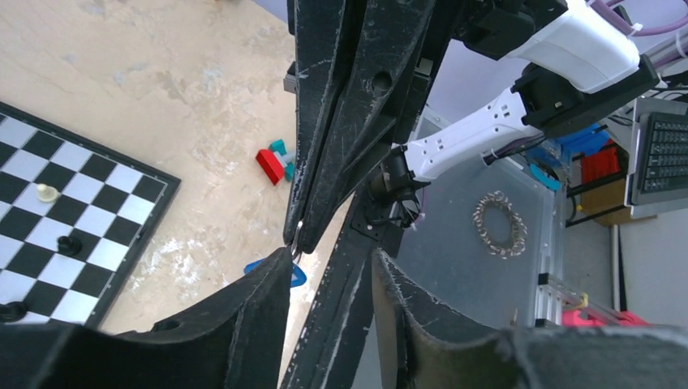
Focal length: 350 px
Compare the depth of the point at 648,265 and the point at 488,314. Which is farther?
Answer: the point at 648,265
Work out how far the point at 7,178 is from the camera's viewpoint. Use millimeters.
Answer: 446 mm
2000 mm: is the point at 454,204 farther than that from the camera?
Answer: no
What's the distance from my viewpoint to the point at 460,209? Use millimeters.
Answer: 801 mm
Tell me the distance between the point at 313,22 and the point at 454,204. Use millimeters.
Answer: 719 mm
